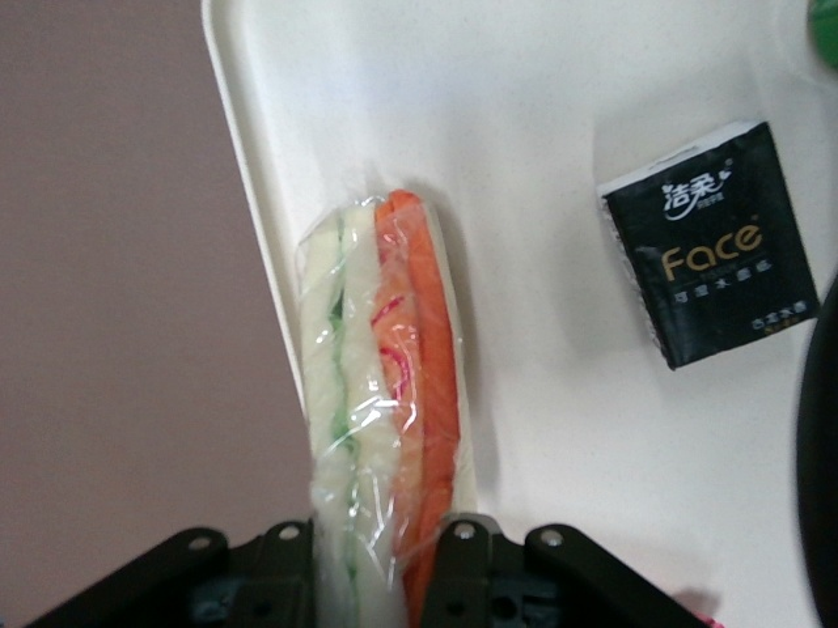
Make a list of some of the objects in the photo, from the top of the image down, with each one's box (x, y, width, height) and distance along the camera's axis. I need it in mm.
- white plastic tray: [204, 0, 634, 628]; 189 mm
- black tissue packet: [598, 123, 222, 246]; 167 mm

